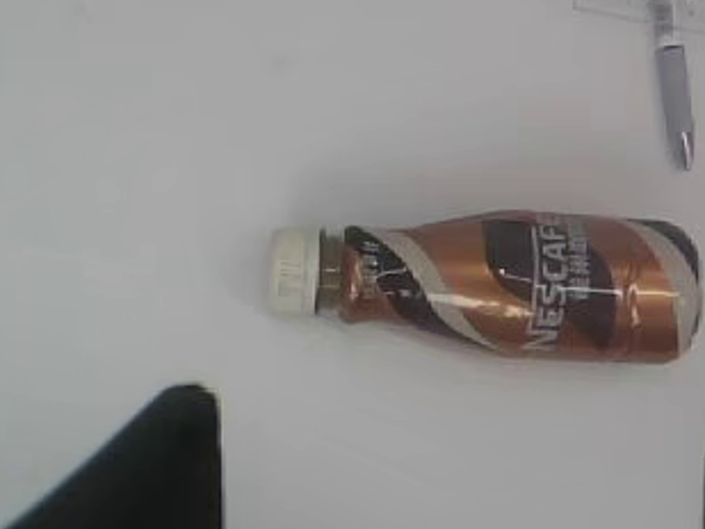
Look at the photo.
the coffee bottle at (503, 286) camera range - 41.2 centimetres.
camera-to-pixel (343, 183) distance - 46.1 centimetres.
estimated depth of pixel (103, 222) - 44.6 centimetres.
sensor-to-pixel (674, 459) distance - 46.6 centimetres.
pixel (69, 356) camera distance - 43.8 centimetres.
